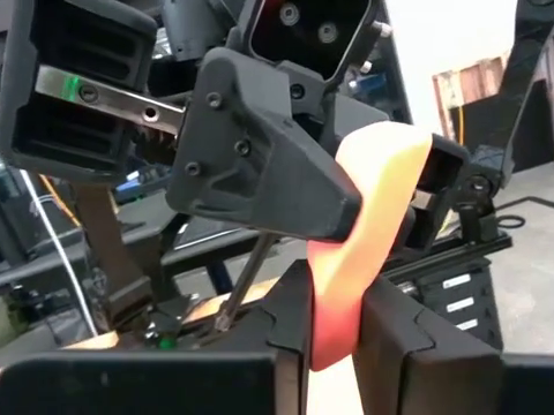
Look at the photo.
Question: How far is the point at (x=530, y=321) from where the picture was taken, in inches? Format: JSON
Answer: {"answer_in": 66}

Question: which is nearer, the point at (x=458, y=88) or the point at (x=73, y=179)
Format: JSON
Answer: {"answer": "point at (x=73, y=179)"}

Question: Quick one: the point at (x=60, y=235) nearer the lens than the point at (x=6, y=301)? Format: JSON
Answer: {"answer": true}

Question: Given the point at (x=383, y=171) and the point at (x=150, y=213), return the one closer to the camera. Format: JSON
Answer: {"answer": "point at (x=383, y=171)"}

